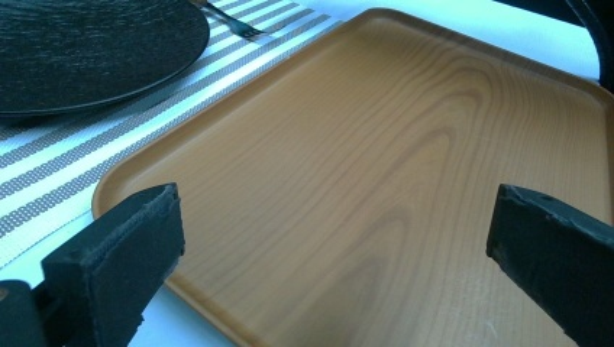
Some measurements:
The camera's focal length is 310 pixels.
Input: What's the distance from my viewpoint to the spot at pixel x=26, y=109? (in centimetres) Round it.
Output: 19
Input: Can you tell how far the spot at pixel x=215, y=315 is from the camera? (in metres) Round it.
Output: 0.14
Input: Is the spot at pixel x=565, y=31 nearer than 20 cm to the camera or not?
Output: no
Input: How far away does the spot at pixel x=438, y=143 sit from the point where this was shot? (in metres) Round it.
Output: 0.24
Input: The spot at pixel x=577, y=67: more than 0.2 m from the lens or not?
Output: yes
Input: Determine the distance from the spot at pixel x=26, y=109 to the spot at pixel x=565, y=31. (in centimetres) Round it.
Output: 61
